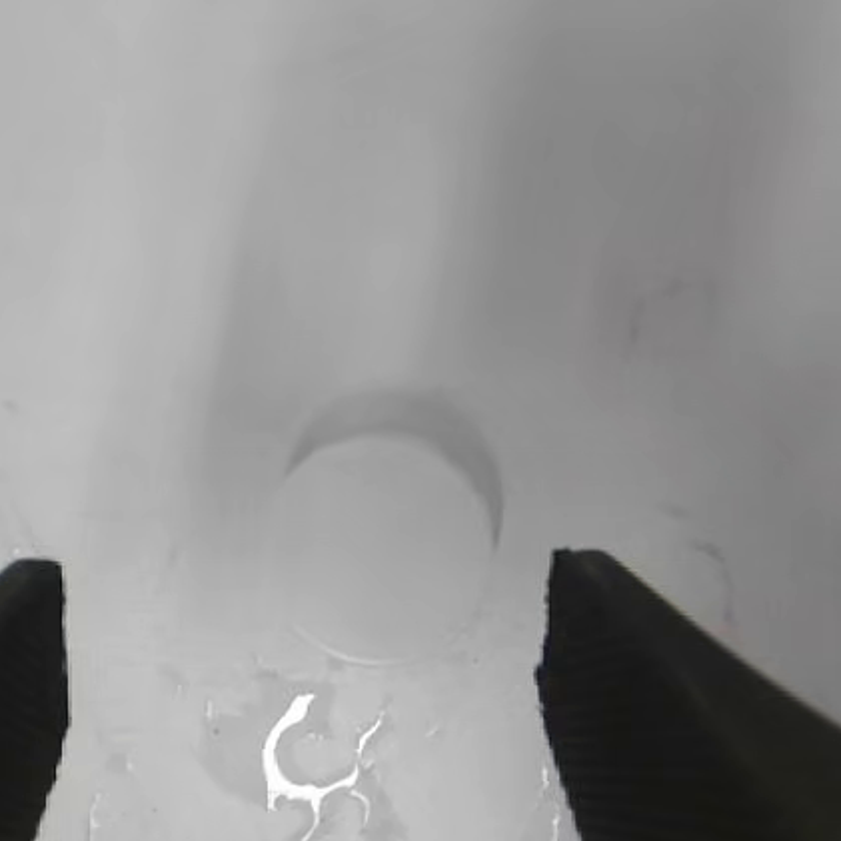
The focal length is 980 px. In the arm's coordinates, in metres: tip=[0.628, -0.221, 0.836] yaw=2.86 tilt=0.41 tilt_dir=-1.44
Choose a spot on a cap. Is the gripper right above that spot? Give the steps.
Cap: at (386, 548)
Going straight down, the gripper lands at: (352, 555)
Error right in the picture ≈ 0.006 m
Error up in the picture ≈ 0.001 m
Picture right, in the arm's axes = (cos(yaw), sin(yaw)) = (cos(2.86), sin(2.86)) = (-0.961, 0.278)
Picture up, in the arm's axes = (-sin(yaw), cos(yaw)) = (-0.278, -0.961)
Move = error right · picture right + error up · picture up = 0.006 · (-0.961, 0.278) + 0.001 · (-0.278, -0.961) = (-0.006, 0.001) m
Goal = tip + move = (0.628, -0.221) + (-0.006, 0.001) = (0.622, -0.220) m
Length of the move = √((-0.006)² + 0.001²) = 0.006 m
Lined up (within 0.02 m)? 0.006 < 0.02, so yes
